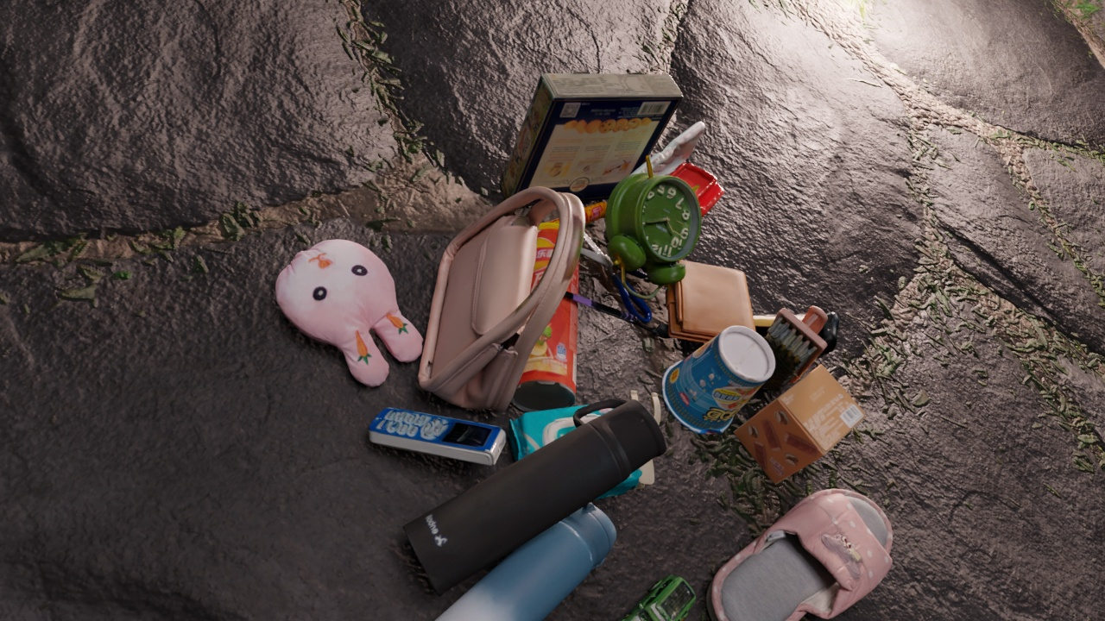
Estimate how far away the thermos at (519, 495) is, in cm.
72.8
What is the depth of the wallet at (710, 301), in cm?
97.3
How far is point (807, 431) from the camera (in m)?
0.868
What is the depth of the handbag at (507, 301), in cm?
77.6
